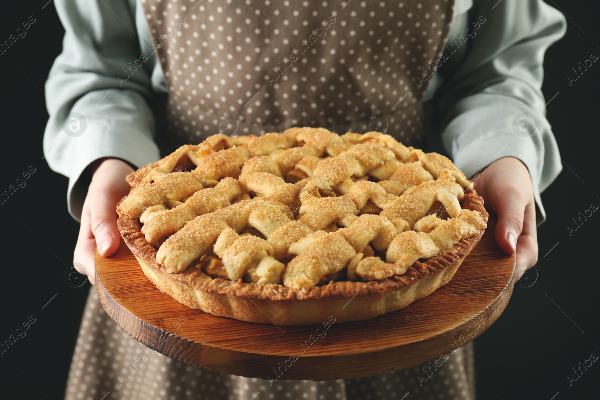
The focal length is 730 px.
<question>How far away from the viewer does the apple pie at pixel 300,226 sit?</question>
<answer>52 centimetres</answer>
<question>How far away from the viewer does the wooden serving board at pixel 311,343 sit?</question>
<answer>48 centimetres</answer>
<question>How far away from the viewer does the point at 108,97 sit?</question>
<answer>72 centimetres</answer>
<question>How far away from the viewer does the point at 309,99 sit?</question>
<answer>69 centimetres</answer>
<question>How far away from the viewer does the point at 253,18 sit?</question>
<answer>65 centimetres</answer>
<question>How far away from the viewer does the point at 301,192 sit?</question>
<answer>56 centimetres</answer>
